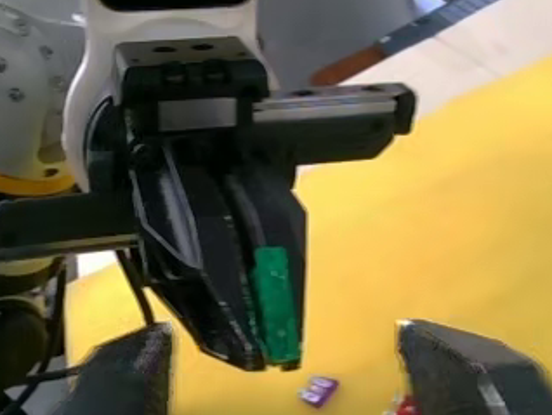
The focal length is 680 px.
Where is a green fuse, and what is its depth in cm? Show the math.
Pixel: (280, 334)
Endpoints: (266, 248), (284, 363)
Span in the image = sqrt((284 - 266)**2 + (363 - 248)**2) = 116 px
Physical span ~ 2.2 cm
Distance from the camera = focal length * physical span / span in the image = 680 * 2.2 / 116 = 12.9 cm
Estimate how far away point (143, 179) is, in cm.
15.0
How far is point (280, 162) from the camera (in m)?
0.165
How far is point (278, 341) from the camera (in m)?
0.123
